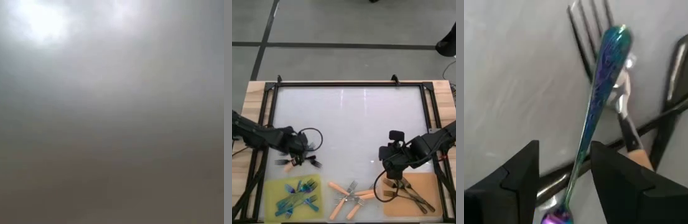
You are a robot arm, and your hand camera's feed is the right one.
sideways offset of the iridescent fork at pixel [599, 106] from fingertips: 2.2 centimetres to the right.
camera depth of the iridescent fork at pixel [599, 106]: 12.7 centimetres.
